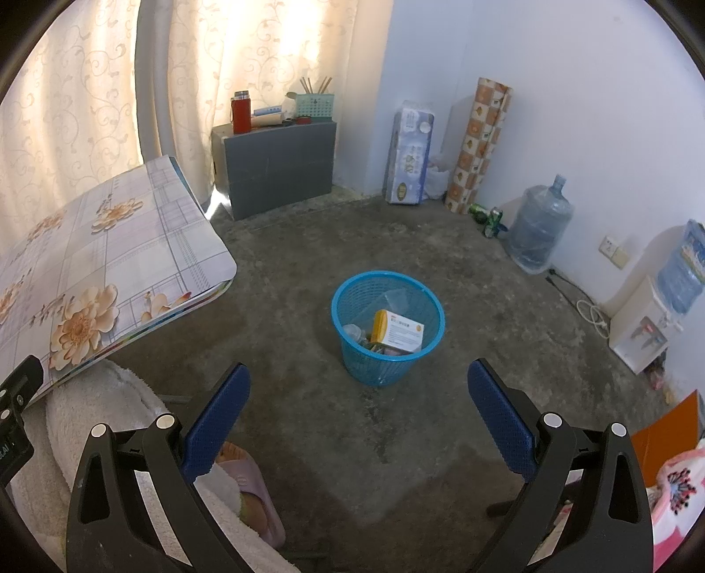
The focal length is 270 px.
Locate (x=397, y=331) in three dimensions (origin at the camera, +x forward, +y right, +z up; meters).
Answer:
(0.559, 0.080, -0.084)

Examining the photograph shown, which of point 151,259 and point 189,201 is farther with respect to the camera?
point 189,201

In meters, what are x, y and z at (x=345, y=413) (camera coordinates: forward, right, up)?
(0.622, -0.034, -0.302)

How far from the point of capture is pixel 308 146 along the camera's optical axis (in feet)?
3.60

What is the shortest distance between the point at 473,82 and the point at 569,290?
1.24 metres

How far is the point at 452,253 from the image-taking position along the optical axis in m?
1.14

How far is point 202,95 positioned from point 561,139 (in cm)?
165.1

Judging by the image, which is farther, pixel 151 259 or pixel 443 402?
pixel 443 402

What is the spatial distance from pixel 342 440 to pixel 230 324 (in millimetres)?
469

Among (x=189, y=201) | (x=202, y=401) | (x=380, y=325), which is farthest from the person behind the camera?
(x=380, y=325)

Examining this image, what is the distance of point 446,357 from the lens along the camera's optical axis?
2.523 feet

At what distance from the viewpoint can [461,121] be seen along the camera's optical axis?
128.5 cm

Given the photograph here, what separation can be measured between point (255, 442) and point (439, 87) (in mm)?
1729

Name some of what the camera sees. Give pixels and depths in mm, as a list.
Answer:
- blue basket (376, 369): 585 mm

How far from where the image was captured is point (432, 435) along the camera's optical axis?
60.1 cm

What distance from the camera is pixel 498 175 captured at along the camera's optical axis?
48.88 inches

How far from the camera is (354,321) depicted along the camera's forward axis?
2.123ft

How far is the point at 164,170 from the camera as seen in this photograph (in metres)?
0.43
